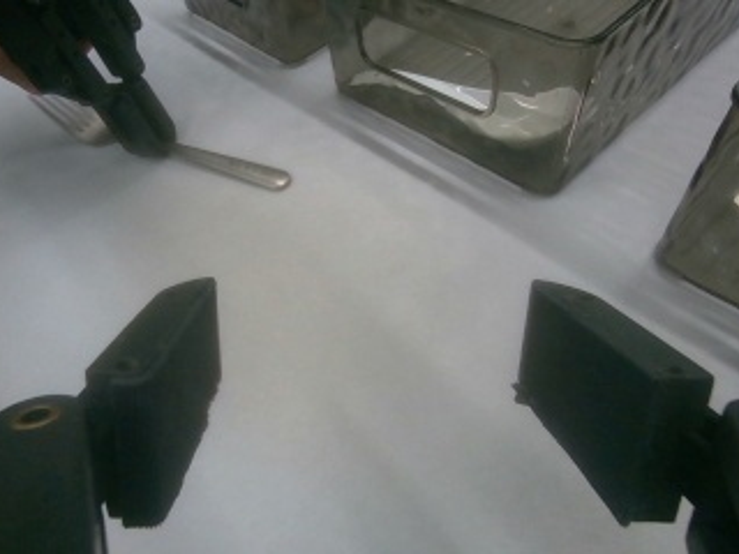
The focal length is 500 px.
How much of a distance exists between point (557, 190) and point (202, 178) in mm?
183

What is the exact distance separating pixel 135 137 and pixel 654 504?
28.7cm

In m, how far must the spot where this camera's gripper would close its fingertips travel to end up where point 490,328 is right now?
0.103

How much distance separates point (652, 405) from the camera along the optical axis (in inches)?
2.81

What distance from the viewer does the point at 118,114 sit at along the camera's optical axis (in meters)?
0.263

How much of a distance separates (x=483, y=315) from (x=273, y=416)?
0.092 m

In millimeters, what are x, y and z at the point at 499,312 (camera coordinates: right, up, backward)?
(52, -14, -207)

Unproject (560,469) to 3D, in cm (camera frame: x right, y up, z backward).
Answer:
(6.2, -6.3, -17.0)

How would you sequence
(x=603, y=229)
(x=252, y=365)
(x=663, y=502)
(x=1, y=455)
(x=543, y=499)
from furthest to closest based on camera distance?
(x=603, y=229)
(x=252, y=365)
(x=543, y=499)
(x=663, y=502)
(x=1, y=455)

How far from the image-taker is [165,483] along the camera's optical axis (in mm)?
69

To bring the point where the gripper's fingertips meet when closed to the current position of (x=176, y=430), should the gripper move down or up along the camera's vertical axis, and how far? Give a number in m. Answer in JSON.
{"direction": "down", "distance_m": 0.017}

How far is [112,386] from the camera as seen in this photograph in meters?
0.063

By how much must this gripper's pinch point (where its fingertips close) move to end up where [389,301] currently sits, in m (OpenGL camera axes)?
(0.009, -0.004, -0.102)

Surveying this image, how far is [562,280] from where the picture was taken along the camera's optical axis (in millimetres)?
213

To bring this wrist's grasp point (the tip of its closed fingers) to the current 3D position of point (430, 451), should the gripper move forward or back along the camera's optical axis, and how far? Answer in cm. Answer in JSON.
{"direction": "forward", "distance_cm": 6.4}

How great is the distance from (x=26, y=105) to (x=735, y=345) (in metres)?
0.431

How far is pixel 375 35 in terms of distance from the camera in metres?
0.248

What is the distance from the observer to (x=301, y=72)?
324 millimetres

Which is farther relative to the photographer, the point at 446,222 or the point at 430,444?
the point at 446,222

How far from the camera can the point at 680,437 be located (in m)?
0.072

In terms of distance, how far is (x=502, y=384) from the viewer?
189 millimetres

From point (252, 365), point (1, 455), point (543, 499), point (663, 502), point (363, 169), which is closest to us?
point (1, 455)

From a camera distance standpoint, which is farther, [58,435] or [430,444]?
[430,444]

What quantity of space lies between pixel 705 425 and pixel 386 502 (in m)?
0.118

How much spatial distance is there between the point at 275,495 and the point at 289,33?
26.9 cm

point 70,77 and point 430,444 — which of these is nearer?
point 430,444

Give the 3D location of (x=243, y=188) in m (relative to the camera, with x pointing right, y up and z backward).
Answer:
(-0.068, 0.048, -0.265)
